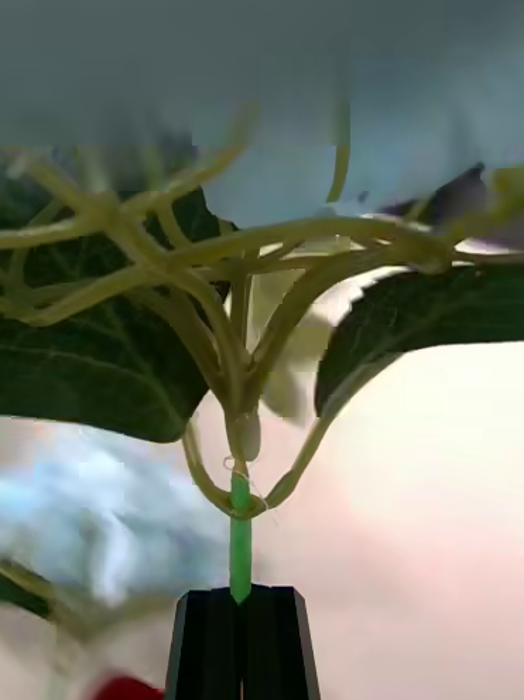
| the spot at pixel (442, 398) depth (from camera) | 31 cm |
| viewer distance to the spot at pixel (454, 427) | 31 cm |
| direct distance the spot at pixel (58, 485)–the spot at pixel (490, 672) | 22 cm |
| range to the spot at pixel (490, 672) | 27 cm |
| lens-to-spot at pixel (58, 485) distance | 24 cm |
